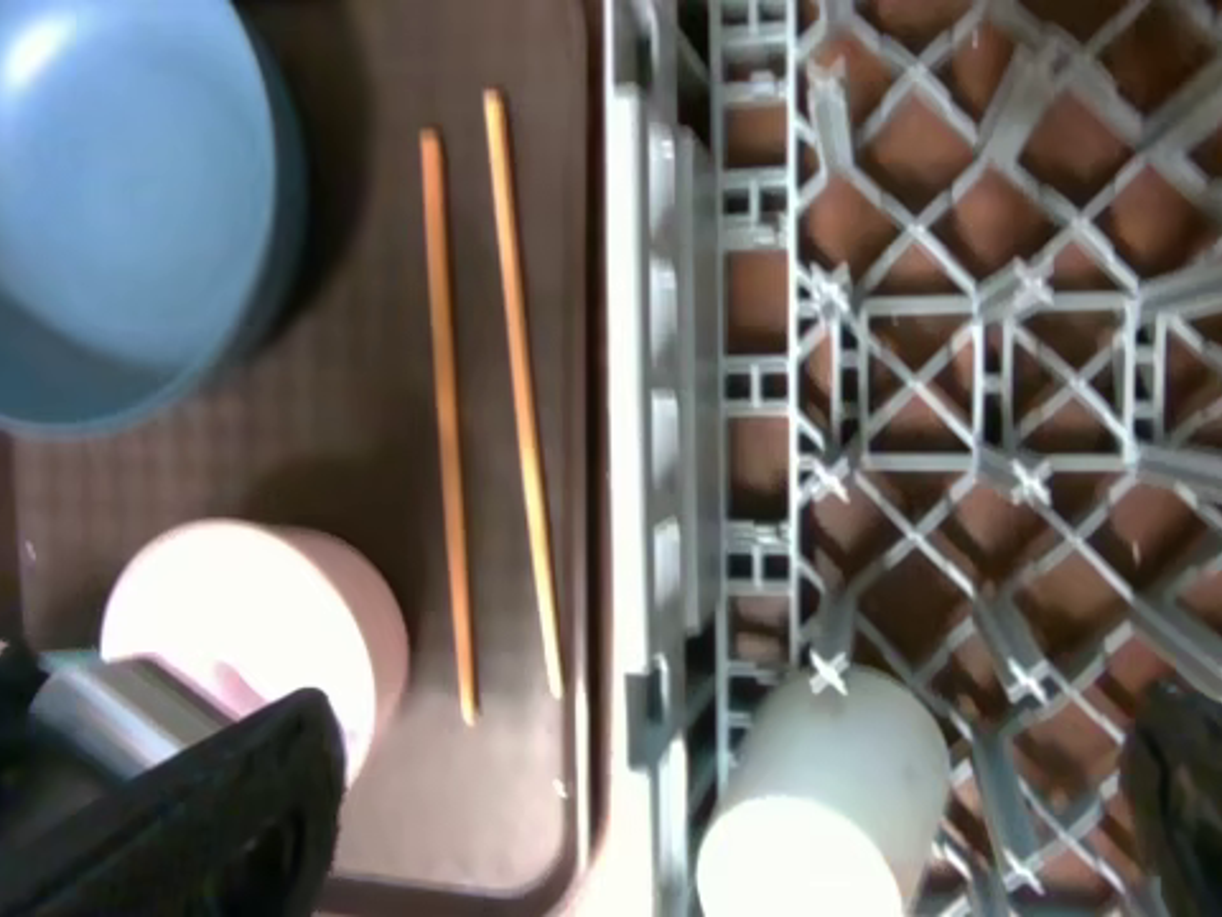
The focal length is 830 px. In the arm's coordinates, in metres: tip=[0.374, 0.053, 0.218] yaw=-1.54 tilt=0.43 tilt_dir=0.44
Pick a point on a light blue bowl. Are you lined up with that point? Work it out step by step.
Light blue bowl: at (108, 161)
Going straight down, the gripper lands at: (829, 523)
Error right in the picture: about -0.314 m
Error up in the picture: about 0.151 m
Picture right, in the arm's axes = (cos(yaw), sin(yaw)) = (cos(-1.54), sin(-1.54)) = (0.031, -1.000)
Picture up, in the arm's axes = (-sin(yaw), cos(yaw)) = (1.000, 0.031)
Move = error right * picture right + error up * picture up = -0.314 * (0.031, -1.000) + 0.151 * (1.000, 0.031) = (0.141, 0.319) m
Target = tip + move = (0.374, 0.053) + (0.141, 0.319) = (0.515, 0.372) m
Distance to move = sqrt(0.141^2 + 0.319^2) = 0.349 m
Lined up (within 0.02 m)? 0.349 >= 0.02, so no
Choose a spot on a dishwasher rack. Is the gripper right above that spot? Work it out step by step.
Dishwasher rack: at (714, 59)
Going straight down, the gripper lands at: (829, 523)
Error right in the picture: about -0.041 m
Error up in the picture: about 0.167 m
Picture right, in the arm's axes = (cos(yaw), sin(yaw)) = (cos(-1.54), sin(-1.54)) = (0.031, -1.000)
Picture up, in the arm's axes = (-sin(yaw), cos(yaw)) = (1.000, 0.031)
Move = error right * picture right + error up * picture up = -0.041 * (0.031, -1.000) + 0.167 * (1.000, 0.031) = (0.166, 0.046) m
Target = tip + move = (0.374, 0.053) + (0.166, 0.046) = (0.540, 0.099) m
Distance to move = sqrt(0.166^2 + 0.046^2) = 0.172 m
Lined up (within 0.02 m)? 0.172 >= 0.02, so no
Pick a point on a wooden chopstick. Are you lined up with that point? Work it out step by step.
Wooden chopstick: at (492, 92)
Going straight down, the gripper lands at: (829, 523)
Error right in the picture: about -0.131 m
Error up in the picture: about 0.166 m
Picture right, in the arm's axes = (cos(yaw), sin(yaw)) = (cos(-1.54), sin(-1.54)) = (0.031, -1.000)
Picture up, in the arm's axes = (-sin(yaw), cos(yaw)) = (1.000, 0.031)
Move = error right * picture right + error up * picture up = -0.131 * (0.031, -1.000) + 0.166 * (1.000, 0.031) = (0.162, 0.136) m
Target = tip + move = (0.374, 0.053) + (0.162, 0.136) = (0.536, 0.189) m
Distance to move = sqrt(0.162^2 + 0.136^2) = 0.212 m
Lined up (within 0.02 m)? 0.212 >= 0.02, so no
